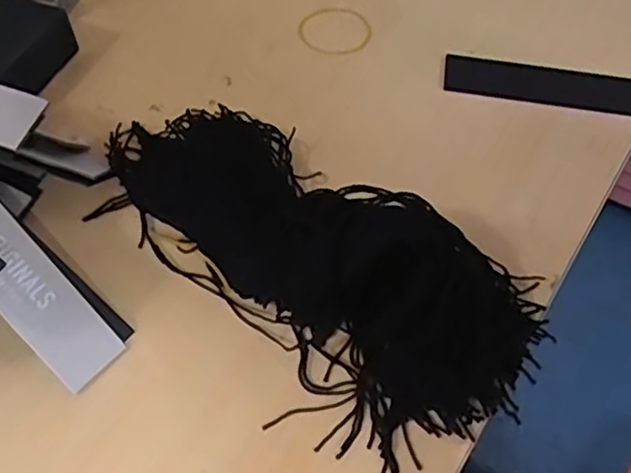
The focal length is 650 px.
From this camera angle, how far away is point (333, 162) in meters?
0.389

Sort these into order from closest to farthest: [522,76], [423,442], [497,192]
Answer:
[423,442], [497,192], [522,76]

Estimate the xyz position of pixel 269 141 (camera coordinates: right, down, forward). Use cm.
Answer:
(-2.7, -5.5, 38.1)

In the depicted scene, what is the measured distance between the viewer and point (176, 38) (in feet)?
1.475

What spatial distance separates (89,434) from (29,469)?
0.090ft

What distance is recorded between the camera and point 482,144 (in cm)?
40.4

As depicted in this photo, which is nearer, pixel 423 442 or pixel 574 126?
pixel 423 442

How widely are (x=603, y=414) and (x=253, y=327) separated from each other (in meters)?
0.865

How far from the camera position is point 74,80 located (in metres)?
0.417

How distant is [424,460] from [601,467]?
0.800 metres

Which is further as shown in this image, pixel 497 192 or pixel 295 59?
pixel 295 59

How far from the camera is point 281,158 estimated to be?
0.375 m

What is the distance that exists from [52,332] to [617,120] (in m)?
0.349

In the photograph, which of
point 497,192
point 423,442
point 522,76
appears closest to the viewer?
point 423,442

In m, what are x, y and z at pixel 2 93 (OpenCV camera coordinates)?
(-0.150, -0.069, 0.313)

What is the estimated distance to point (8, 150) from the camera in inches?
11.79

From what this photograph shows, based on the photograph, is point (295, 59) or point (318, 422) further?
point (295, 59)

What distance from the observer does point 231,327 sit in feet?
1.062

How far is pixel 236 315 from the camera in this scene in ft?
1.073

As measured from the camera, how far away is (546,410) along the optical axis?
3.345 feet

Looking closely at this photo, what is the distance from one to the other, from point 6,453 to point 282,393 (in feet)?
0.406

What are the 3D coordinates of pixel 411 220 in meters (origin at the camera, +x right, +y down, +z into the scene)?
(0.045, -0.007, 0.308)

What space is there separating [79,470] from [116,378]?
0.141ft
